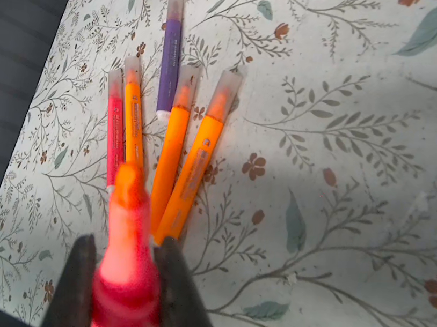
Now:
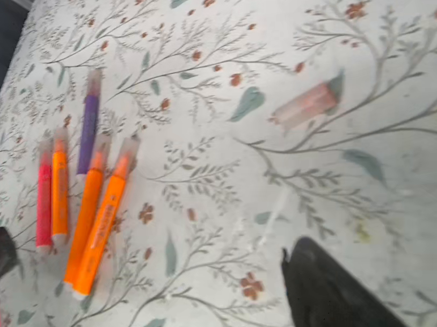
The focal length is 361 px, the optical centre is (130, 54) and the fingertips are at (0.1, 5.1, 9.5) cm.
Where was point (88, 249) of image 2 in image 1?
[173, 198]
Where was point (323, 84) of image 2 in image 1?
out of view
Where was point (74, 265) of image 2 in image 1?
[155, 214]
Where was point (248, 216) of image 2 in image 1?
out of view
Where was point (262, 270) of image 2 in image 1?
out of view
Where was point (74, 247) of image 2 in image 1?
[154, 194]
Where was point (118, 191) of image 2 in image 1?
[214, 135]
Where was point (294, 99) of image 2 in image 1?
out of view
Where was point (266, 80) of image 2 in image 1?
out of view
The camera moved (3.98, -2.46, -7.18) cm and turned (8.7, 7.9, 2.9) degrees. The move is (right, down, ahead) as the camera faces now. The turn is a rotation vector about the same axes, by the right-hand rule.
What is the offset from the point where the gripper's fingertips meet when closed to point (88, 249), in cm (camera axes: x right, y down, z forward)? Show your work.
In image 1: (173, 198)
Lens distortion: small
Without the rotation = (173, 198) rotated by (-8.7, -7.9, -2.9) degrees = (133, 263)
Parallax in x = 133 - 88 = 45 px
Pixels from centre = 133 - 130 = 3 px
Depth = (focal length * move right - pixels from centre * move ahead) / parallax = (361 * 3.98 - 3 * (-7.18)) / 45 = (1436.78 - (-21.54)) / 45 = 1458.32 / 45 = 32.4 cm
Right of the camera ≈ -3.8 cm
Down from the camera ≈ 16.3 cm
From the fingertips = (right, down, depth) - fingertips = (-3.8, 16.3, 32.4) - (0.1, 5.1, 9.5) = (-3.9, 11.2, 22.9) cm
Between the fingers? no
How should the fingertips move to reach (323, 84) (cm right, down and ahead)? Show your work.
In image 1: out of view, so can't triangulate
Depth ≈ 23.7 cm
Right of the camera ≈ 12.7 cm
Down from the camera ≈ 1.8 cm
From the fingertips = (right, down, depth) - fingertips = (12.7, 1.8, 23.7) - (0.1, 5.1, 9.5) = (12.6, -3.3, 14.2) cm
Between the fingers? no
